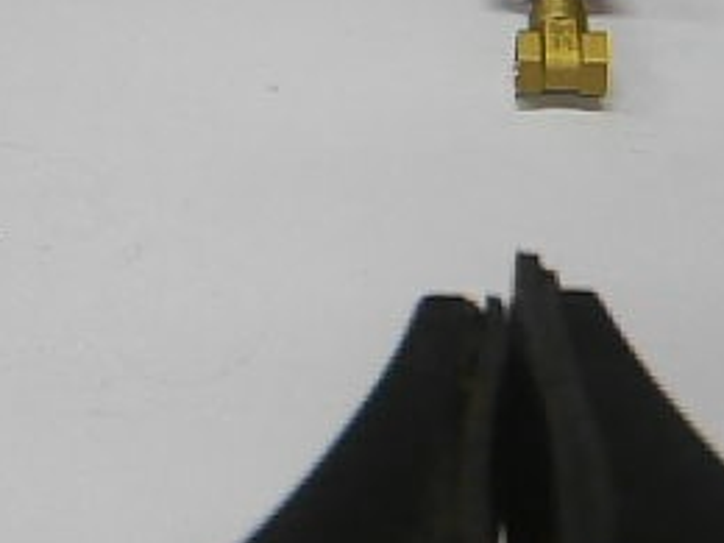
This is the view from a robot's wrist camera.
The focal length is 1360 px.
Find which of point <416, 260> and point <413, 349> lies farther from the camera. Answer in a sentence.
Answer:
Looking at point <416, 260> and point <413, 349>, the one further back is point <416, 260>.
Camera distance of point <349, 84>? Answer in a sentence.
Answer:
The distance between the lens and point <349, 84> is 509 mm.
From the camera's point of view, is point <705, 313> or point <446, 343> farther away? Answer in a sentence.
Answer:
Of point <446, 343> and point <705, 313>, the more distant from the viewpoint is point <705, 313>.
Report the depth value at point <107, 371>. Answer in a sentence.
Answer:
From the viewpoint of this photo, point <107, 371> is 424 mm away.
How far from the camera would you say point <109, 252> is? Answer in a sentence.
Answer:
The scene depth at point <109, 252> is 457 mm.
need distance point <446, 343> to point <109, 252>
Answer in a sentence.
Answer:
The distance separating point <446, 343> and point <109, 252> is roughly 352 mm.
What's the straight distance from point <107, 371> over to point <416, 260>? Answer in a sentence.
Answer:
In the real scene, point <107, 371> and point <416, 260> are separated by 101 mm, point to point.
